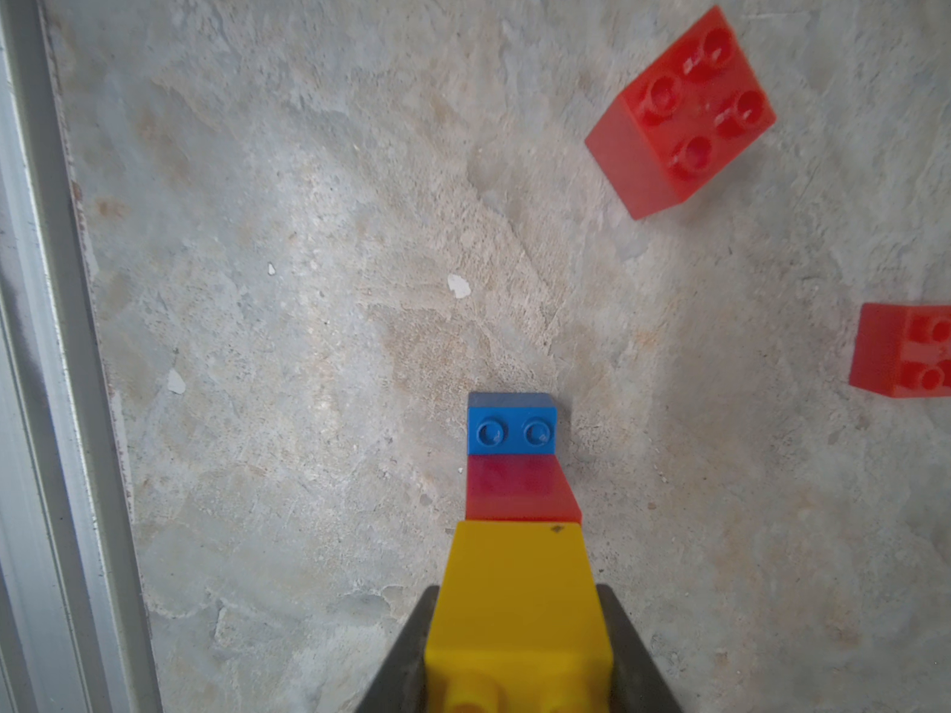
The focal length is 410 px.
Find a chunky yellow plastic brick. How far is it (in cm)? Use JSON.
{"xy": [518, 654], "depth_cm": 6.6}
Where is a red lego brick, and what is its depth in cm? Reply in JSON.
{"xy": [692, 112], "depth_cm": 11.0}
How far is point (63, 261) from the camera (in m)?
0.14
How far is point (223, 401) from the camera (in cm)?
15.5
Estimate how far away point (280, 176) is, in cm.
14.0
